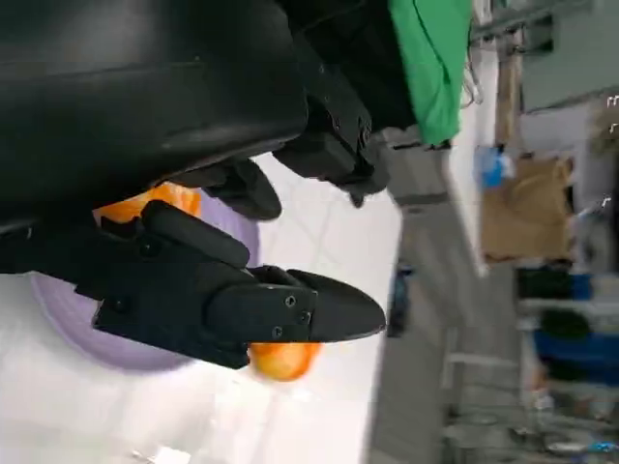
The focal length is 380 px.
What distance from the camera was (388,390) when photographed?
2204 millimetres

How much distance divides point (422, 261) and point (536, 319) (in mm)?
3533

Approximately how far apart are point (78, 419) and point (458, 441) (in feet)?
11.24

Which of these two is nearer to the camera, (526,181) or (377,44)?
(377,44)

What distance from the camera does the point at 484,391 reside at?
11.970ft

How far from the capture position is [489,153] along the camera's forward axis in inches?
44.89

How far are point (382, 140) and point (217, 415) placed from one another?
68.1 centimetres

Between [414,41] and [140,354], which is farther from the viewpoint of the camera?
[414,41]

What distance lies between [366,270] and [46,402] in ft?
1.55

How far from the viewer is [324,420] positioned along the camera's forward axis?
492mm

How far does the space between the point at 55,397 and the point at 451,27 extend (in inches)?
35.90

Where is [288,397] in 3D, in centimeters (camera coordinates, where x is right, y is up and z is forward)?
(-3.0, -18.9, 43.6)

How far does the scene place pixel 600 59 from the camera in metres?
0.93

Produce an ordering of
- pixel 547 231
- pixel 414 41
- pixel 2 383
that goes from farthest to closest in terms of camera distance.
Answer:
pixel 547 231
pixel 414 41
pixel 2 383

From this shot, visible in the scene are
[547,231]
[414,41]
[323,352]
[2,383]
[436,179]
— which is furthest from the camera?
[436,179]

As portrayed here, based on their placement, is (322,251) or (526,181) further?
(526,181)

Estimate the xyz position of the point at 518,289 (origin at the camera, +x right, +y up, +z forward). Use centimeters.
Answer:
(297.7, -82.1, 552.1)

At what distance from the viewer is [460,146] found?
3.246ft

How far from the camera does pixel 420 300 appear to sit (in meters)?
2.64

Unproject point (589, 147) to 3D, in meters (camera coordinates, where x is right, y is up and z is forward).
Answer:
(4.171, 1.315, 5.716)

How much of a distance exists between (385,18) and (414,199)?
66.3 cm

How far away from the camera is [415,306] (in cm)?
256.6

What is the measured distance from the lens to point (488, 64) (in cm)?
143.4
